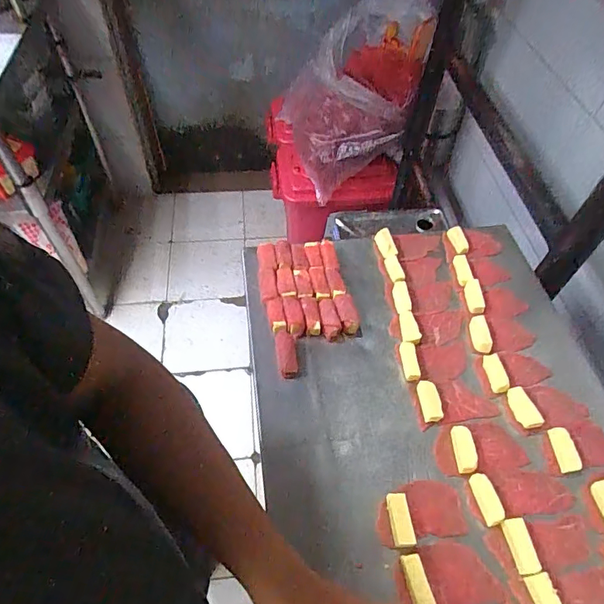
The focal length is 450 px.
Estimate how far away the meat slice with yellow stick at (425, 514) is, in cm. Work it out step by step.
Endpoints: (375, 527), (462, 510)
Actual span ≈ 9.0 cm
Span in pixels = √((462 − 375)² + (527 − 510)²) = 89 px
Depth = focal length × actual span / span in pixels = 450 × 9.0 / 89 = 45.5 cm
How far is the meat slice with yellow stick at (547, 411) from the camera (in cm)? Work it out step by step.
Endpoints: (513, 418), (586, 408)
Actual span ≈ 8.7 cm
Span in pixels = √((586 − 513)² + (418 − 408)²) = 74 px
Depth = focal length × actual span / span in pixels = 450 × 8.7 / 74 = 52.9 cm
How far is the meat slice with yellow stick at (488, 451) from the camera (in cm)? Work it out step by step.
Endpoints: (435, 458), (523, 449)
Actual span ≈ 9.8 cm
Span in pixels = √((523 − 435)² + (458 − 449)²) = 88 px
Depth = focal length × actual span / span in pixels = 450 × 9.8 / 88 = 50.1 cm
